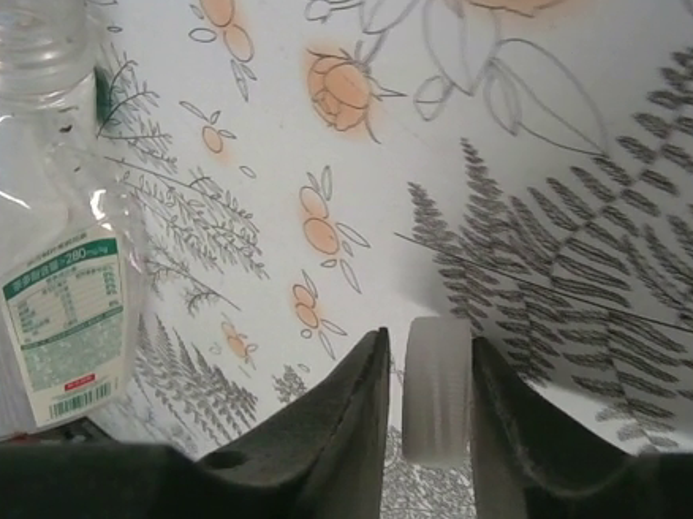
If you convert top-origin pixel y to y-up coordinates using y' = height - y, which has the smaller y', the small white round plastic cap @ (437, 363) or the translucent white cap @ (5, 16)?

The small white round plastic cap

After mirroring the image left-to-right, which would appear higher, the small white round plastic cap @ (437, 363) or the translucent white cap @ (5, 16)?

The translucent white cap

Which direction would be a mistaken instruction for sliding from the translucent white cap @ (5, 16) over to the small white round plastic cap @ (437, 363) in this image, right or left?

Left

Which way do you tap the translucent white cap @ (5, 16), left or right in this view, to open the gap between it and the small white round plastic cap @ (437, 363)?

Left

